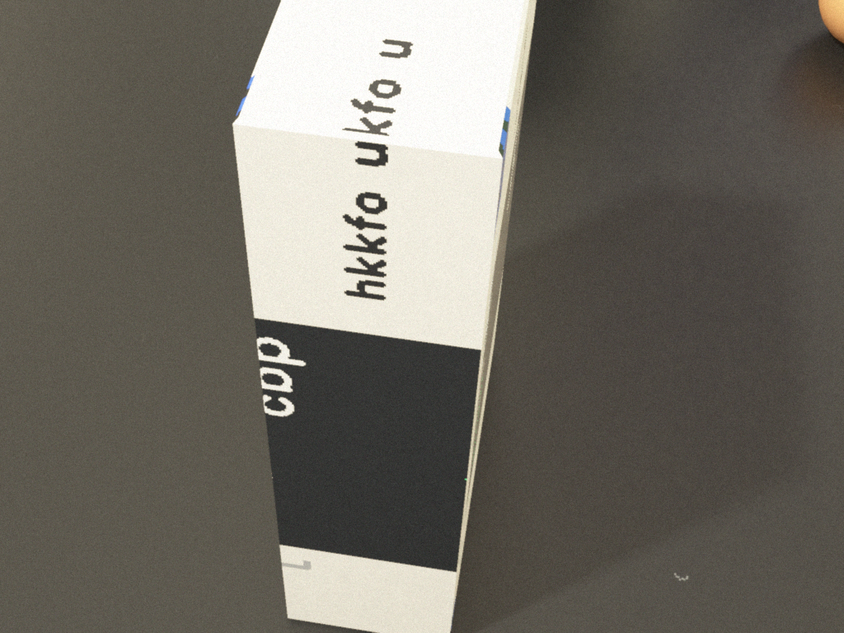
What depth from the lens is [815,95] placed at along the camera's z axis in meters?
0.442

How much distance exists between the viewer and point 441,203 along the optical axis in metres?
0.185

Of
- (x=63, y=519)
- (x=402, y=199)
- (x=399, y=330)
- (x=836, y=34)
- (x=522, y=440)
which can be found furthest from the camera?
(x=836, y=34)

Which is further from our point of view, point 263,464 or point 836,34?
point 836,34

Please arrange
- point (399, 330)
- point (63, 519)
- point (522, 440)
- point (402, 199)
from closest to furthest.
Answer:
1. point (402, 199)
2. point (399, 330)
3. point (63, 519)
4. point (522, 440)

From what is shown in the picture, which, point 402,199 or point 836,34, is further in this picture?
point 836,34

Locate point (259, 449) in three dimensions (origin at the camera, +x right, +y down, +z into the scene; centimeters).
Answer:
(-4.5, 3.7, 33.4)

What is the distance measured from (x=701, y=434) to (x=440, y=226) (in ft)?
0.581

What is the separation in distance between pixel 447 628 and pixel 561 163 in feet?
0.595

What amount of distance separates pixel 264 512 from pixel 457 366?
0.124 meters

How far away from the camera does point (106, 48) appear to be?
17.58 inches

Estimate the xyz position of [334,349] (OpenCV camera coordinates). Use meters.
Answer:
(-0.016, 0.006, 0.217)

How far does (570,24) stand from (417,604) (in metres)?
0.262

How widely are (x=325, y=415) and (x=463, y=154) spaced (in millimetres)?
74

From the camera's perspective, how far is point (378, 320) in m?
0.209

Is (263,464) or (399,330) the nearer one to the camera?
(399,330)

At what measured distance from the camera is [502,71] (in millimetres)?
189

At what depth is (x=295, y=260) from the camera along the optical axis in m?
0.200

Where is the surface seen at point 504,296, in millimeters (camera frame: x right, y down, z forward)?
(26, -6, 373)

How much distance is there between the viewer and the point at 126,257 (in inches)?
14.91

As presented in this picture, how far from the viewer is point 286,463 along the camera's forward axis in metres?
0.247

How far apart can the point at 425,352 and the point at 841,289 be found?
0.212m

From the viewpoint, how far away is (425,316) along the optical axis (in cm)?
20.6
